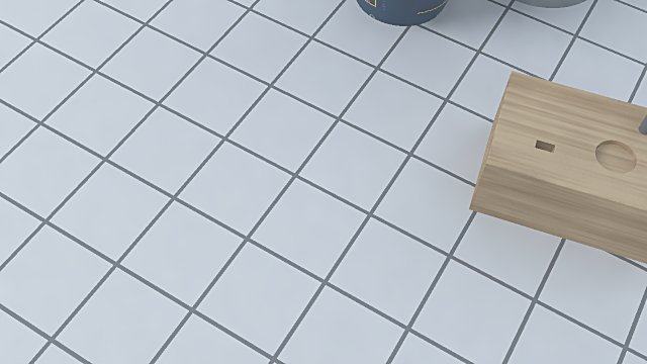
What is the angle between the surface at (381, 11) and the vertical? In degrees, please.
13

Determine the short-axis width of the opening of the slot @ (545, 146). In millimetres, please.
5

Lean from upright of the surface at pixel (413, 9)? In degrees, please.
12

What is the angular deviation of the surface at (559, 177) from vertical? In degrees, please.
89

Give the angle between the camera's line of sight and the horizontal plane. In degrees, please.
56

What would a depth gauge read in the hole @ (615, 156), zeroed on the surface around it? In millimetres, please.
3

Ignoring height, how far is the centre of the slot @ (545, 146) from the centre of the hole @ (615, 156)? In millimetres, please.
33

